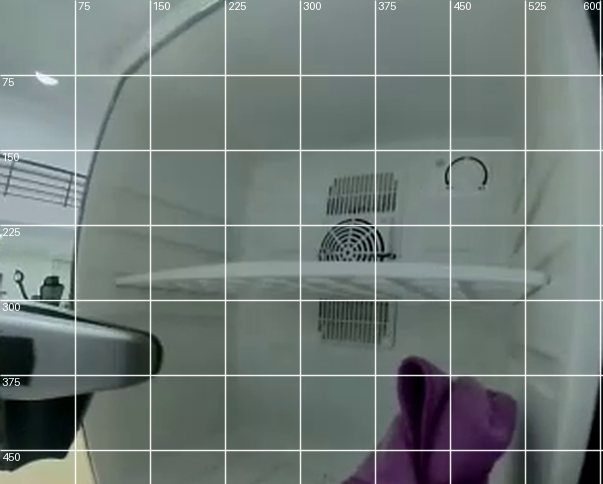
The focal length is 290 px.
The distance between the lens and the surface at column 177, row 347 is 12.1 in.
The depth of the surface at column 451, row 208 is 10.8 in.
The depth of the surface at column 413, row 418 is 3.2 in.
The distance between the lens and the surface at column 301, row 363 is 12.3 in.
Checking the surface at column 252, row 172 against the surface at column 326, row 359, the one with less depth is the surface at column 326, row 359.
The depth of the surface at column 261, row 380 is 13.3 in.
